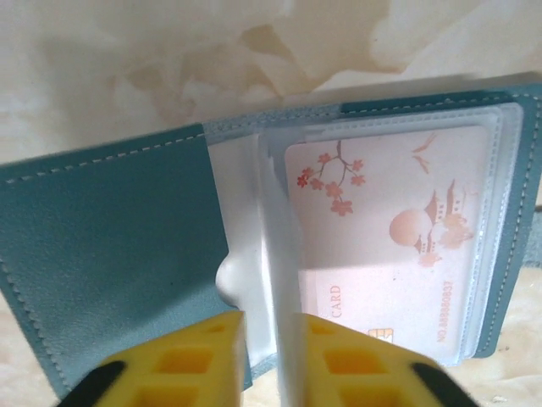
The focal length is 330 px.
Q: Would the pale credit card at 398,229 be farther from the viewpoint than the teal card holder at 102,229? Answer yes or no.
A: yes
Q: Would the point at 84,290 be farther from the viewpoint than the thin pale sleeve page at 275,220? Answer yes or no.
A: no
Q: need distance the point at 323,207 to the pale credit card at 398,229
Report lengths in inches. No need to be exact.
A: 1
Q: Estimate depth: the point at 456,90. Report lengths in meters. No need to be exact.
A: 0.09
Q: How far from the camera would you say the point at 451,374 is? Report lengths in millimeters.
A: 143
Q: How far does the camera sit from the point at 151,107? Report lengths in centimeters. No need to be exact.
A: 10
